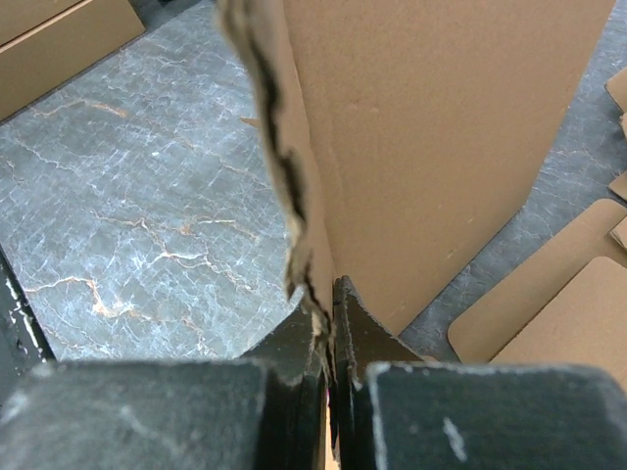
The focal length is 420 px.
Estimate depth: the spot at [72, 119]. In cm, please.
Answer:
around 48.6 centimetres
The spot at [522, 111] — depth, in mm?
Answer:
around 195 millimetres
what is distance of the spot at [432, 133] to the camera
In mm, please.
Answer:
around 148 millimetres
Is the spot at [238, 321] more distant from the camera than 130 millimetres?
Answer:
yes
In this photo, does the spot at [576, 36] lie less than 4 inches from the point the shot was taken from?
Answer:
no
